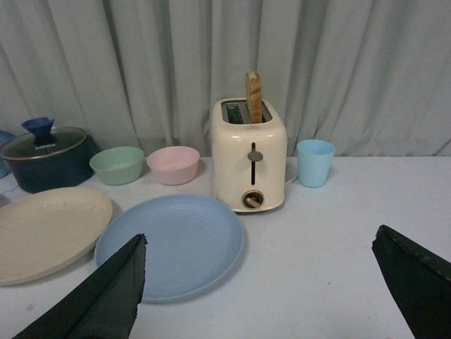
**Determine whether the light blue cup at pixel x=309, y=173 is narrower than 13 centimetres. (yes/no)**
Yes

